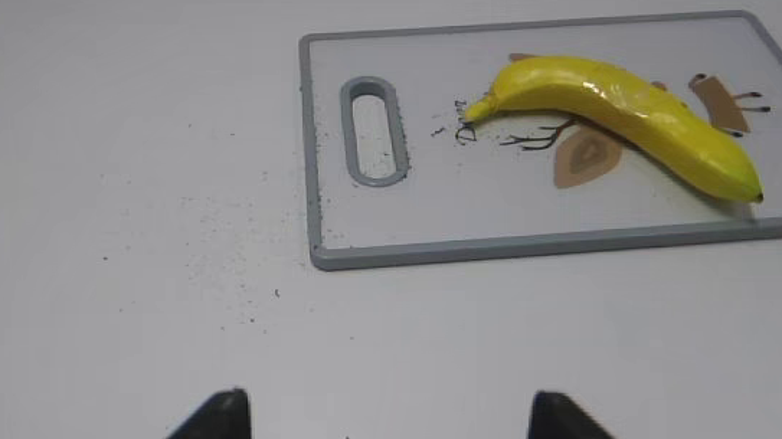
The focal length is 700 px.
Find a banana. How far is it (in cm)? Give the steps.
Position in the image: (598, 91)
Edge pixels: (494, 81), (746, 155)
Size in the image = sqrt((746 - 494)^2 + (155 - 81)^2) = 263 px
Physical size: about 16.0 cm
Distance = focal length * physical size / size in the image = 700 * 16.0 / 263 = 42.6 cm
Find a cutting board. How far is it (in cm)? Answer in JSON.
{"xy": [403, 190], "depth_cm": 44.8}
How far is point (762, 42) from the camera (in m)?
0.53
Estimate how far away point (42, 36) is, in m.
0.57
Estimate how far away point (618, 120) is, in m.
0.45
